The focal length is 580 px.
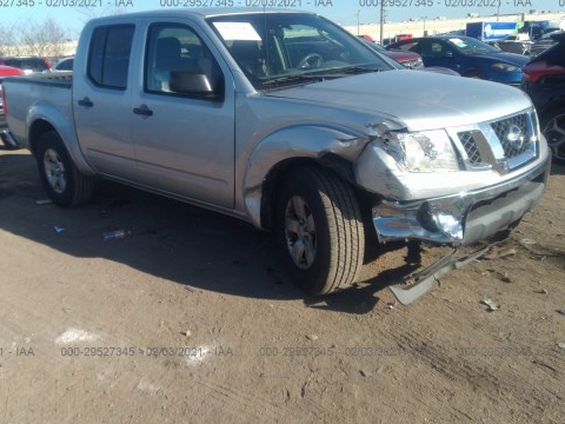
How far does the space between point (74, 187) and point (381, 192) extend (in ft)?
12.1

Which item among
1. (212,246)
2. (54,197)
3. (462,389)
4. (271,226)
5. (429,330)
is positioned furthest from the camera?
(54,197)

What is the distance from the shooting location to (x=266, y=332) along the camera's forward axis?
3502 mm

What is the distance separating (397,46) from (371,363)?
14.9 m

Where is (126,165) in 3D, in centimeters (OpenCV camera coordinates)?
(-137, -41, 503)

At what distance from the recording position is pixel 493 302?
12.3 feet

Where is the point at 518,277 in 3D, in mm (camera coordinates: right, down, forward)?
(1603, 444, 4045)

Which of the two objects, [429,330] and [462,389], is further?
[429,330]

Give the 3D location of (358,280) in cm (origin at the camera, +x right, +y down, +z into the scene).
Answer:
(52, 47, 402)

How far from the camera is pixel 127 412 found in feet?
9.31

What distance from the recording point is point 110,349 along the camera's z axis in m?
3.39

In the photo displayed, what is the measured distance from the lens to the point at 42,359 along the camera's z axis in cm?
331

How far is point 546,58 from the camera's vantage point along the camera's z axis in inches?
284

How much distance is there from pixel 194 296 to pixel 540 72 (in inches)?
210

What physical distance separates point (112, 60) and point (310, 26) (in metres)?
1.77

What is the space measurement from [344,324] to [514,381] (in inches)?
38.9

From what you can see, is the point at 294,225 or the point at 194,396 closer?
the point at 194,396

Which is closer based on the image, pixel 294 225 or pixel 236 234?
pixel 294 225

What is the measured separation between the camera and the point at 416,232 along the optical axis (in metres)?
3.31

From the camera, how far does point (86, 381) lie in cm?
311

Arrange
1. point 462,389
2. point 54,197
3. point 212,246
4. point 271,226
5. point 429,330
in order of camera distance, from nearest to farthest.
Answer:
point 462,389, point 429,330, point 271,226, point 212,246, point 54,197

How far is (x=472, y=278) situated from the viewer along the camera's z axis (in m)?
4.07

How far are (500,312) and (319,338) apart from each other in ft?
3.72
